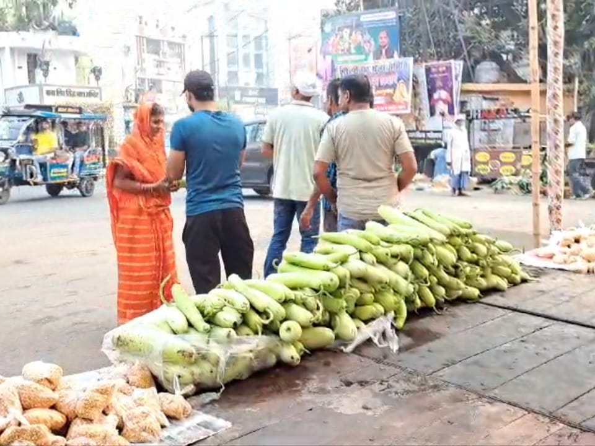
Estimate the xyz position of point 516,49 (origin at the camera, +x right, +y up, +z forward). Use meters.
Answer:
(5.96, 4.73, 18.73)

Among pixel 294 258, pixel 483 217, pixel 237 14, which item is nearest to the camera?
pixel 294 258

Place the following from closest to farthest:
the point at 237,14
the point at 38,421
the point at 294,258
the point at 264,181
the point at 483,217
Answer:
the point at 38,421
the point at 294,258
the point at 483,217
the point at 264,181
the point at 237,14

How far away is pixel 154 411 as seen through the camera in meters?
2.23

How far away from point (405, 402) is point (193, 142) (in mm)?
2211

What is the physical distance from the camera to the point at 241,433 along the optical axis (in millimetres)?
2148

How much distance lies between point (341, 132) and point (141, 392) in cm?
257

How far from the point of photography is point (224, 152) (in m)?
4.08

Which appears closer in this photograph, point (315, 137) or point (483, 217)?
point (315, 137)

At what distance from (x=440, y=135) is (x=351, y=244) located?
49.8 feet

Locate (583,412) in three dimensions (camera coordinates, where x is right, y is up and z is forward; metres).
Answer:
(0.95, -0.63, 2.29)

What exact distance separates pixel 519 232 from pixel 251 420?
8042 millimetres

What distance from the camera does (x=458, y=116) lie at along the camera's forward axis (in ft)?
57.4

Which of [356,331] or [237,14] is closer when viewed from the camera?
[356,331]

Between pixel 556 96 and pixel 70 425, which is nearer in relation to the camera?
pixel 70 425

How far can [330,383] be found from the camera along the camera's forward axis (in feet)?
8.44

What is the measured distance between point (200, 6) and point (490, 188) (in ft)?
85.5

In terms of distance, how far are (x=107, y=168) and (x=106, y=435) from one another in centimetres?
260

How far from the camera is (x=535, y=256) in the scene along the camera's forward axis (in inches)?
215

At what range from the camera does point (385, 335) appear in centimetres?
311

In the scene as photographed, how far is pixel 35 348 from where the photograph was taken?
463 centimetres

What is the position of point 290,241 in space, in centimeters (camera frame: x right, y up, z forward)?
(-8, -24, 870)

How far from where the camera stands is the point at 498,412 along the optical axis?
7.53 ft
